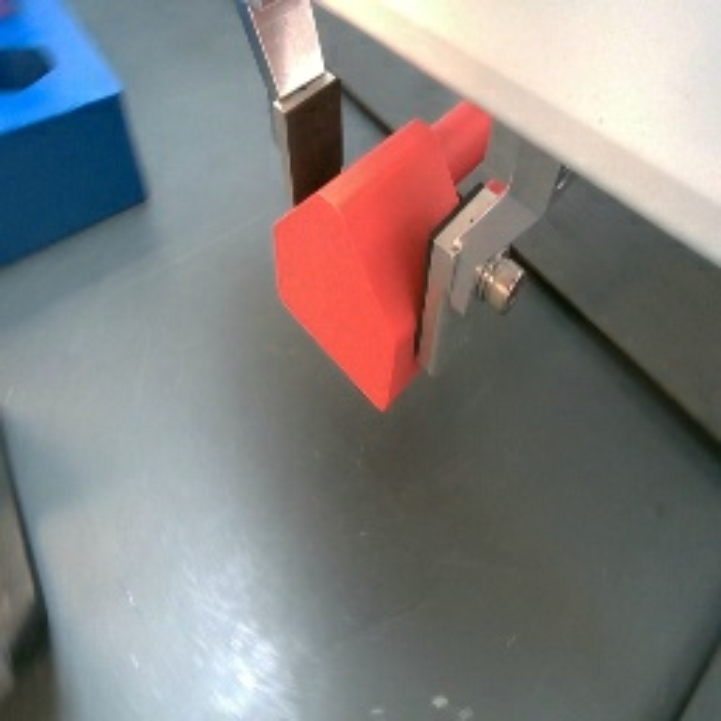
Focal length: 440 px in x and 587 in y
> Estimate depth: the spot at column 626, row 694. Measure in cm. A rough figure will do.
It's about 15 centimetres away.
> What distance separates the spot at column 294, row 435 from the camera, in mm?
I'd say 191 millimetres.
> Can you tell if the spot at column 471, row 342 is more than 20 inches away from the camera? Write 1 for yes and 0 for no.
0
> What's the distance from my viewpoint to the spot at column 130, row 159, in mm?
It's 243 millimetres away.
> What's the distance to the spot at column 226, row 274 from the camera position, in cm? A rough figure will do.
23 centimetres from the camera.
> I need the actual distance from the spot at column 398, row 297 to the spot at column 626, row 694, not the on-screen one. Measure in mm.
Close to 131 millimetres.
